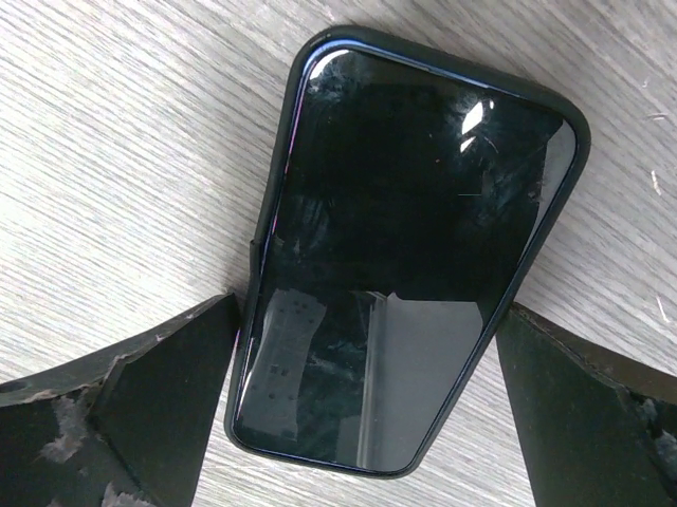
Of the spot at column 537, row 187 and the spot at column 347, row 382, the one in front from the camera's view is the spot at column 537, row 187.
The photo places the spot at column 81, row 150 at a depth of 0.132 meters.
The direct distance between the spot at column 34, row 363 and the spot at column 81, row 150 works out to 0.091 meters.
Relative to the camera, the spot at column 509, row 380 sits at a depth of 0.129 meters.
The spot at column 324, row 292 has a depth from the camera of 0.134 meters.
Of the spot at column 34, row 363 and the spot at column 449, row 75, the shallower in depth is the spot at column 449, row 75.
